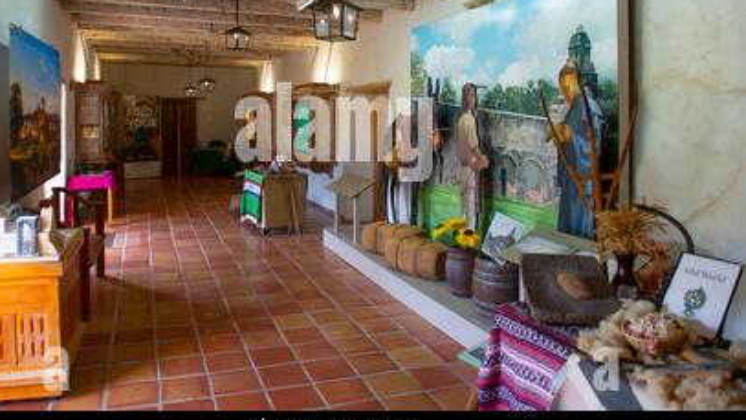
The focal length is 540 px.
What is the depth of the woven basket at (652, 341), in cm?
198.4
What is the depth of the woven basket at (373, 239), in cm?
580.5
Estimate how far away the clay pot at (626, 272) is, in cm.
289.6
